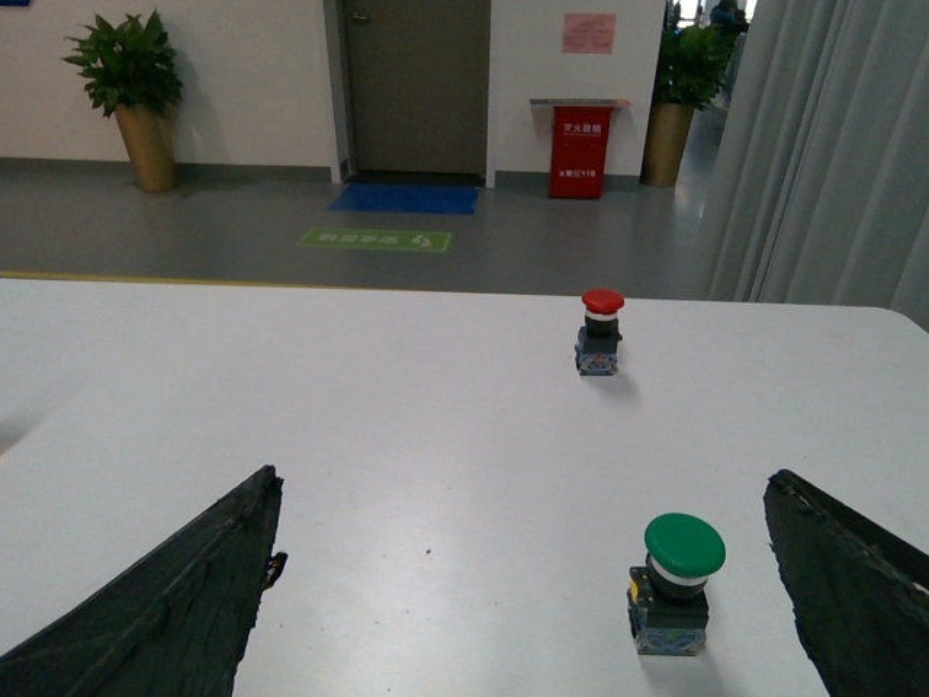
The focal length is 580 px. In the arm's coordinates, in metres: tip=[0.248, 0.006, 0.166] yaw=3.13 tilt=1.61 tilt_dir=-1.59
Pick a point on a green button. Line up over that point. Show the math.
Green button: pixel (678, 583)
Going straight down, the gripper lands: below the picture
Gap right in the picture ≈ 0.086 m
Gap up in the picture ≈ 0.108 m
Picture right, in the arm's axes = (cos(yaw), sin(yaw)) = (cos(3.13), sin(3.13)) = (-1.000, 0.012)
Picture up, in the arm's axes = (-sin(yaw), cos(yaw)) = (-0.012, -1.000)
Move = gap right × picture right + gap up × picture up = 0.086 × (-1.000, 0.012) + 0.108 × (-0.012, -1.000) = (-0.087, -0.107) m
Target = tip + move = (0.248, 0.006) + (-0.087, -0.107) = (0.161, -0.101) m
Length of the move = √((-0.087)² + (-0.107)²) = 0.138 m
Lined up before the move (within 0.02 m)? 0.138 ≥ 0.02, so no
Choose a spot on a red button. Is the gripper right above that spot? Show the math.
Red button: pixel (598, 331)
Going straight down, the gripper lands: below the picture
Gap right in the picture ≈ 0.106 m
Gap up in the picture ≈ 0.388 m
Picture right, in the arm's axes = (cos(yaw), sin(yaw)) = (cos(3.13), sin(3.13)) = (-1.000, 0.012)
Picture up, in the arm's axes = (-sin(yaw), cos(yaw)) = (-0.012, -1.000)
Move = gap right × picture right + gap up × picture up = 0.106 × (-1.000, 0.012) + 0.388 × (-0.012, -1.000) = (-0.111, -0.387) m
Target = tip + move = (0.248, 0.006) + (-0.111, -0.387) = (0.137, -0.381) m
Length of the move = √((-0.111)² + (-0.387)²) = 0.403 m
Lined up (within 0.02 m)? 0.403 ≥ 0.02, so no
